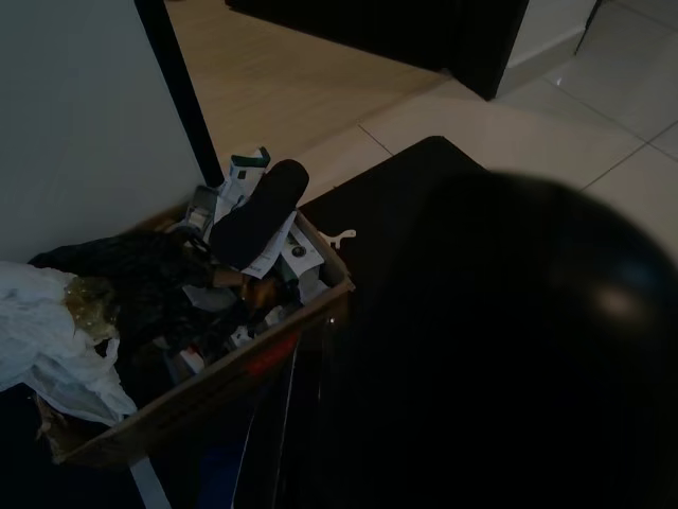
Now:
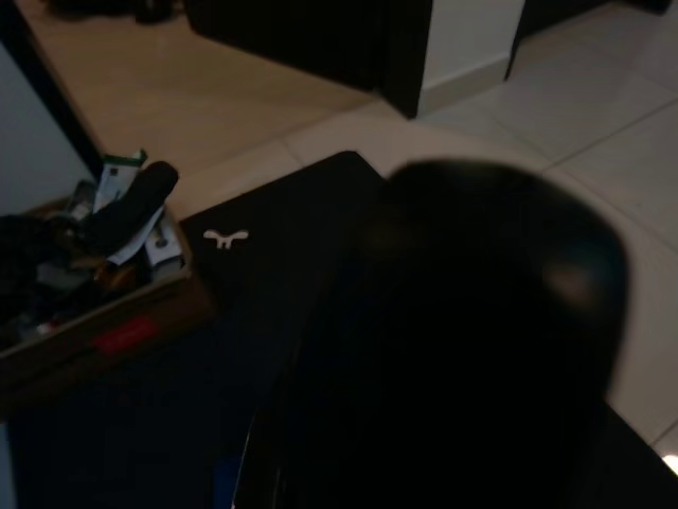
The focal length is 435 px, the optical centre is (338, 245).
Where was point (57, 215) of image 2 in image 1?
[179, 227]
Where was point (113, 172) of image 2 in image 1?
[242, 175]
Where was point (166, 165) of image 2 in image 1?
[297, 165]
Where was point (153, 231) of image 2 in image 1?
[287, 239]
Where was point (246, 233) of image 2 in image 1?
[353, 232]
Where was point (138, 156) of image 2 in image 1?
[259, 155]
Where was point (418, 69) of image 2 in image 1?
[507, 46]
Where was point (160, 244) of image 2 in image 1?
[297, 252]
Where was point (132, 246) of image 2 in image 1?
[269, 257]
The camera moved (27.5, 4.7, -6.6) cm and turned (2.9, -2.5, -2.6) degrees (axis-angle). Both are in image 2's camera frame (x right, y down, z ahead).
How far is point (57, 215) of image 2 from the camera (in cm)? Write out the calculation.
In image 1: (179, 227)
Lens distortion: small
Corrected for the turn = (179, 227) rotated by (-2.9, 2.5, 2.6) degrees = (201, 242)
Parallax in x = 201 - 57 = 144 px
Pixels from centre = 201 - 338 = -137 px
Depth = (focal length × move right - pixels from centre × move ahead) / parallax = (435 × 27.5 - (-137) × (-6.6)) / 144 = (11962.5 - 904.2) / 144 = 11058.3 / 144 = 76.8 cm
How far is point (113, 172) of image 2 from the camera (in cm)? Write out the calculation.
In image 1: (242, 175)
Lens distortion: small
Corrected for the turn = (242, 175) rotated by (-2.9, 2.5, 2.6) degrees = (265, 194)
Parallax in x = 265 - 113 = 152 px
Pixels from centre = 265 - 338 = -73 px
Depth = (focal length × move right - pixels from centre × move ahead) / parallax = (435 × 27.5 - (-73) × (-6.6)) / 152 = (11962.5 - 481.8) / 152 = 11480.7 / 152 = 75.5 cm
